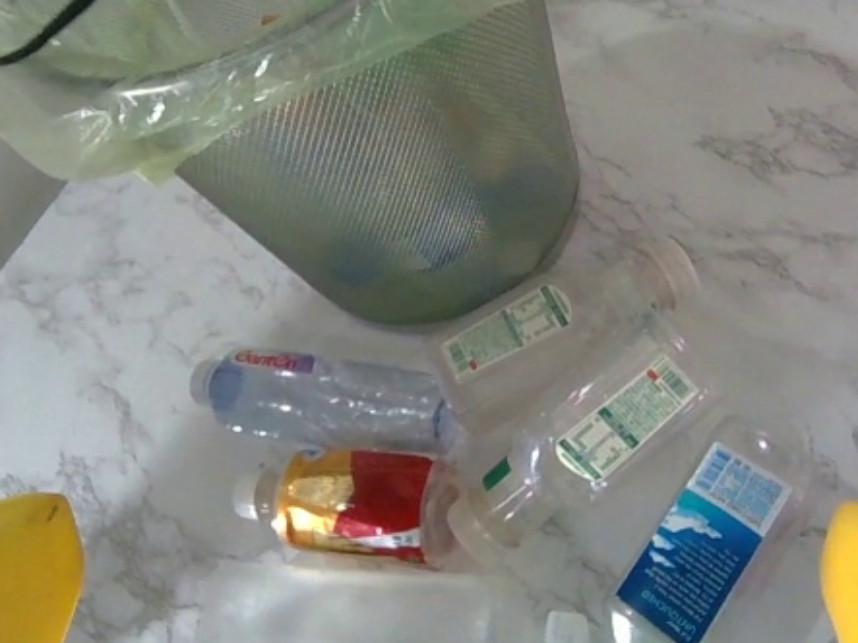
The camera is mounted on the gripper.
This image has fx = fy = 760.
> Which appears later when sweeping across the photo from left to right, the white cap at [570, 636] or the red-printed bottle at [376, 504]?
the white cap
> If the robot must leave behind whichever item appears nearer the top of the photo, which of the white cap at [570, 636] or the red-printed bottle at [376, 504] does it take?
the white cap
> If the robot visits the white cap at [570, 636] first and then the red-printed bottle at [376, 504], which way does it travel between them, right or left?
left
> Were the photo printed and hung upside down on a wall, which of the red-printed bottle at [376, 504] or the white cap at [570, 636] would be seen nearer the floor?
the red-printed bottle
